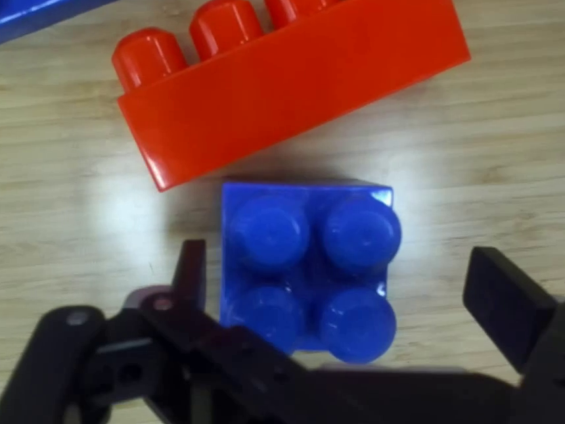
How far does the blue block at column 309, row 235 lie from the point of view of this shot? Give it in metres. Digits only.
0.162
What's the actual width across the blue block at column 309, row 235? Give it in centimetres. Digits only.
5.9
